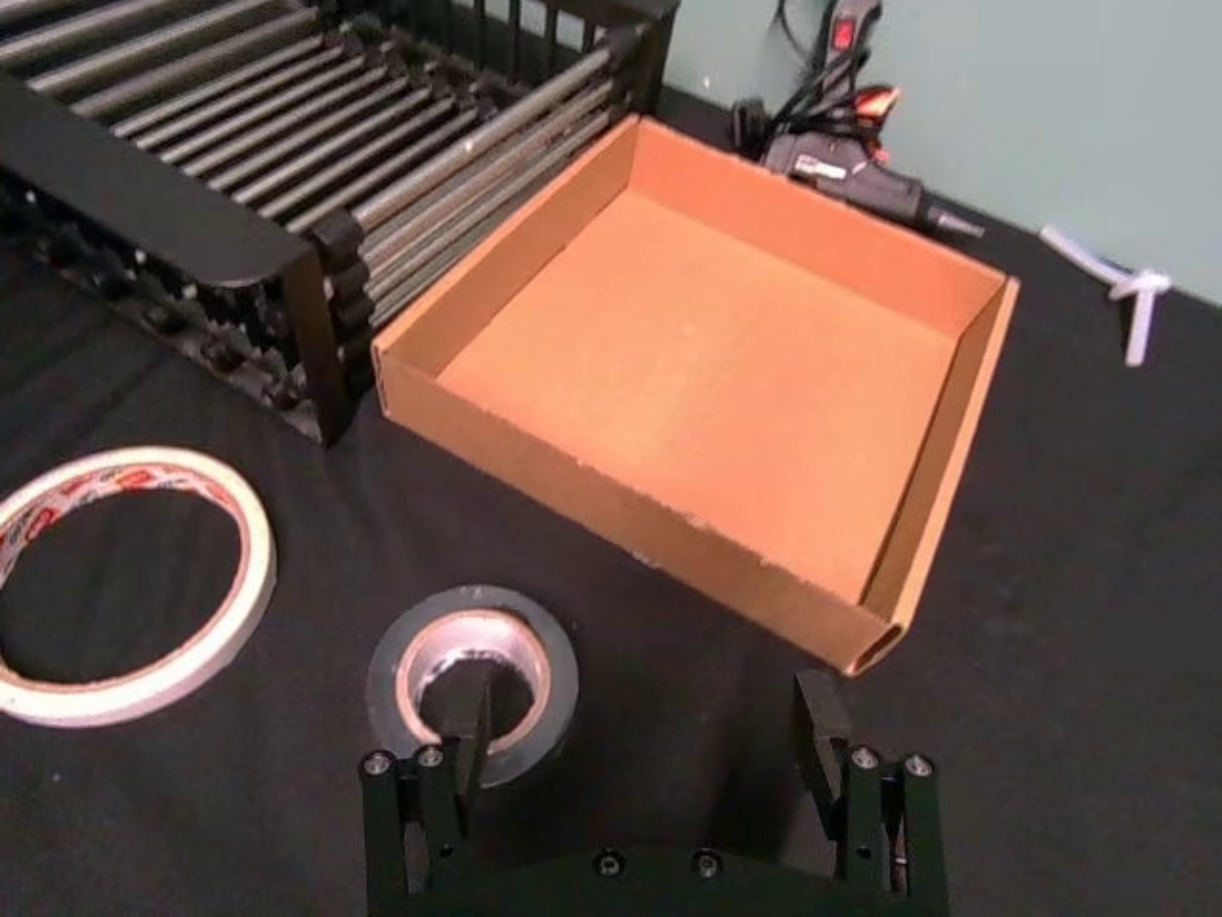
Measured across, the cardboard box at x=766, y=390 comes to 200 millimeters.
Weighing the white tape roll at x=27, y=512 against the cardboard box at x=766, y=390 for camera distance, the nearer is the white tape roll.
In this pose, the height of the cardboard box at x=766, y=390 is 38 millimeters.
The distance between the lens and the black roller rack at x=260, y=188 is 346 millimeters.
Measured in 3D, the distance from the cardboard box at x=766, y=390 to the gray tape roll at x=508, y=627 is 162 millimeters.
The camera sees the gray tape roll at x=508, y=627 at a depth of 228 millimeters.
